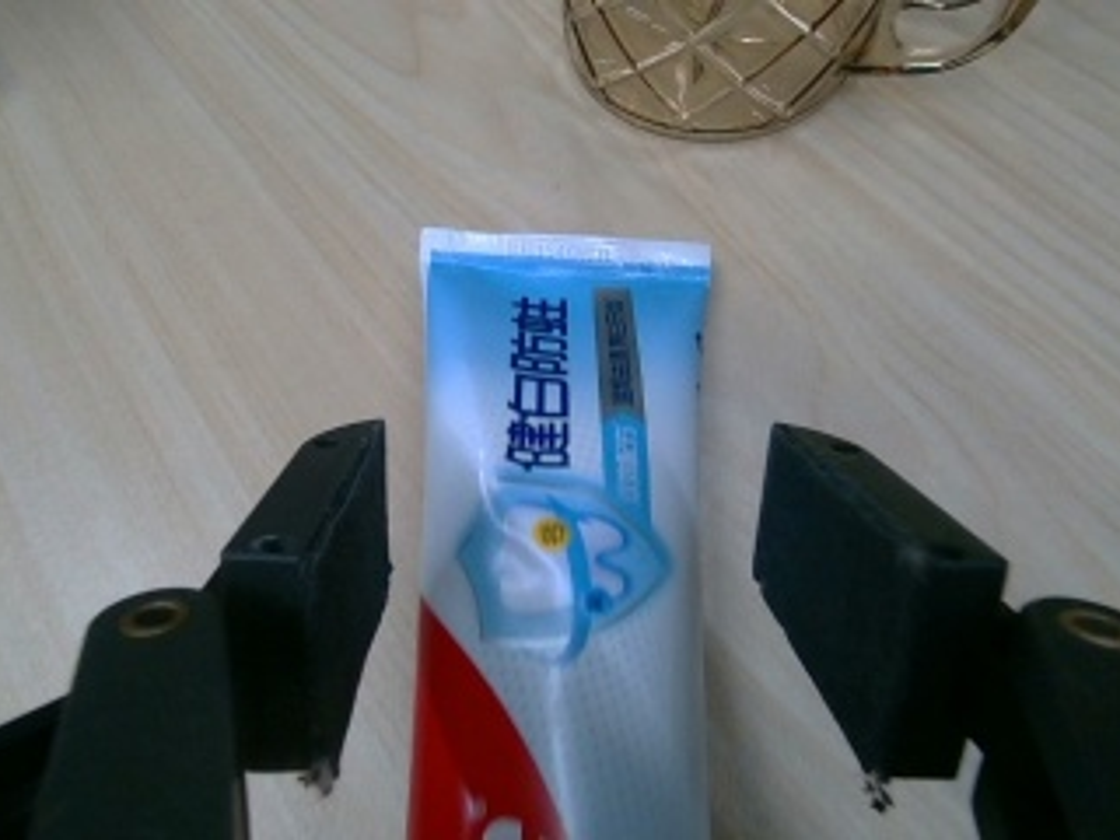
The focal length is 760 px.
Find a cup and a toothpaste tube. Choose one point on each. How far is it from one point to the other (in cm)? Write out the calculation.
Cup: at (708, 68), depth ≈ 15.9 cm
Toothpaste tube: at (558, 726), depth ≈ 10.5 cm
Difference across the image ≈ 12.2 cm
Depth difference = 15.9 − 10.5 = 5.4 cm
Total distance = √(difference across the image² + depth difference²) = √(12.2² + 5.4²) = 13.3 cm
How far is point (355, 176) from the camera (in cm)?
18.1
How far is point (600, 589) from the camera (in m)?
0.11
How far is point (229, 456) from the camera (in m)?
0.15
